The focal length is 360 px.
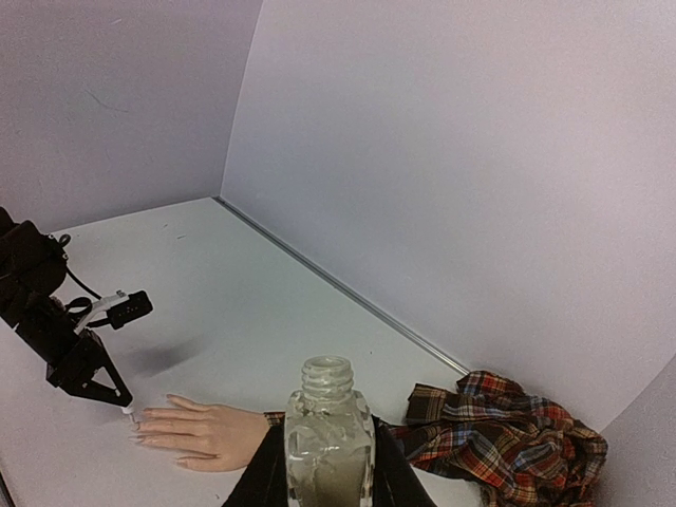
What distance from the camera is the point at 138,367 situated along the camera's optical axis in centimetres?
47.0

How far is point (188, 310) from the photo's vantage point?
0.605 metres

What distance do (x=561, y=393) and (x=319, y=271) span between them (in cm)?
59.7

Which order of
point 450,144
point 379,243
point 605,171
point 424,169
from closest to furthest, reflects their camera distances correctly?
1. point 605,171
2. point 450,144
3. point 424,169
4. point 379,243

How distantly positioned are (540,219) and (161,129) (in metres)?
0.837

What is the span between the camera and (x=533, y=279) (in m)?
0.576

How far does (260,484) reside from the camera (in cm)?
6.4

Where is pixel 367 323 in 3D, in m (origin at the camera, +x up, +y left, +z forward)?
(-0.140, -0.074, 0.721)

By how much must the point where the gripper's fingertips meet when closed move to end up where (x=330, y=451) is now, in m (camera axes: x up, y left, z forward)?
(0.009, 0.002, -0.024)

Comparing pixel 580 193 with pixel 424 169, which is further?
pixel 424 169

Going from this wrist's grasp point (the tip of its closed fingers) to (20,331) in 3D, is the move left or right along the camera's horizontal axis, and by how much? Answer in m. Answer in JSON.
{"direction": "left", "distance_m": 0.305}

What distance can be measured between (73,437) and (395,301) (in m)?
0.645

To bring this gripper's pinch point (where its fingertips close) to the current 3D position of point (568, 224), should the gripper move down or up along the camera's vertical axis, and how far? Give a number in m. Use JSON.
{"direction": "up", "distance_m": 0.101}

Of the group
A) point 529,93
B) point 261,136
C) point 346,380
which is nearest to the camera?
point 346,380

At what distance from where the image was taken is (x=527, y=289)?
58.8cm

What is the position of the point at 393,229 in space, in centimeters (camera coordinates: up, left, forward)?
(4.9, -12.8, 72.9)

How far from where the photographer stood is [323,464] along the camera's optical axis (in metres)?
0.070

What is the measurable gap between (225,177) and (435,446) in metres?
0.878

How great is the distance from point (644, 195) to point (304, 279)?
2.239ft

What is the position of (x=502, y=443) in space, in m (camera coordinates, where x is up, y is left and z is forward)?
(-0.261, -0.237, 0.417)

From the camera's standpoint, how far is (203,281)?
684mm

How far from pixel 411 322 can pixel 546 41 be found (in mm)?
608

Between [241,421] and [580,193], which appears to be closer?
[241,421]

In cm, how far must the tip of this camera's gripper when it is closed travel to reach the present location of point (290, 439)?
2.5

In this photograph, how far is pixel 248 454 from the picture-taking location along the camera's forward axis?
0.390 meters

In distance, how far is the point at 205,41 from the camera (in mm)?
738

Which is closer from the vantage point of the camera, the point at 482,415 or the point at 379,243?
the point at 482,415
